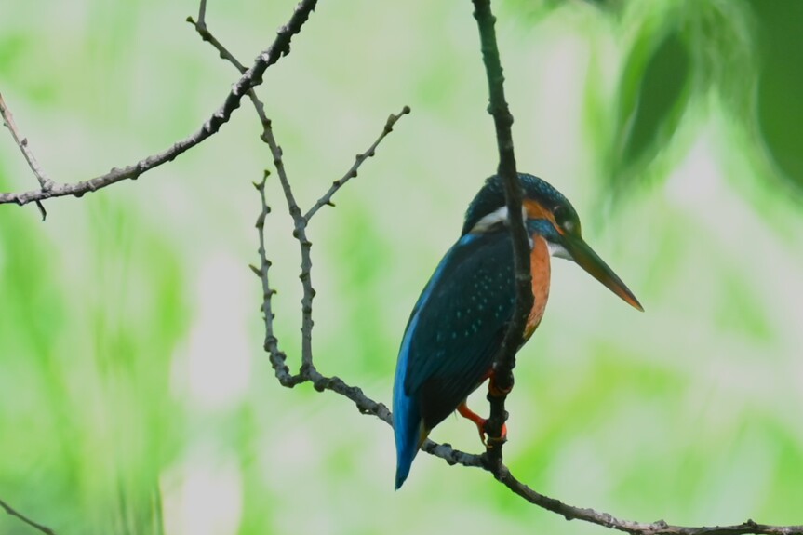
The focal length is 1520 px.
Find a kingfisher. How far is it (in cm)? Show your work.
Position in the image: (479, 308)
Endpoints: (396, 488), (556, 191)
Size in pixels = sqrt((556 - 396)^2 + (488 - 191)^2) = 337 px
True size: about 14.3 cm
Distance = focal length * true size / size in pixels = 1520 * 14.3 / 337 = 64.5 cm
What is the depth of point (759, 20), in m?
0.390
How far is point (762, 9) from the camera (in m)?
0.390
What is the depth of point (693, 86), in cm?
41.5
